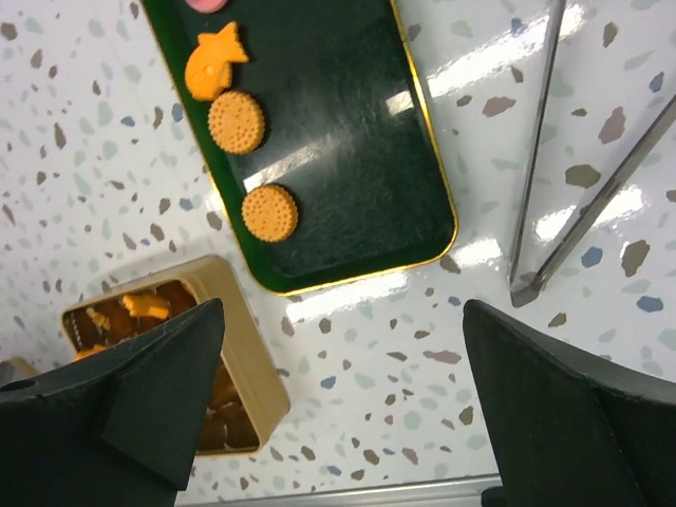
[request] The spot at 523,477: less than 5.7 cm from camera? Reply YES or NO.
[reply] NO
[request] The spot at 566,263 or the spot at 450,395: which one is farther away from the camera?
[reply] the spot at 450,395
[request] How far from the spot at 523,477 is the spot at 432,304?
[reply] 24.0 cm
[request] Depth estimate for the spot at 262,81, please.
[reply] 32.2 cm
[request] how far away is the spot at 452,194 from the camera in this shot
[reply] 30.6 cm
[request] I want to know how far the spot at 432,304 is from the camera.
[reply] 33.8 cm
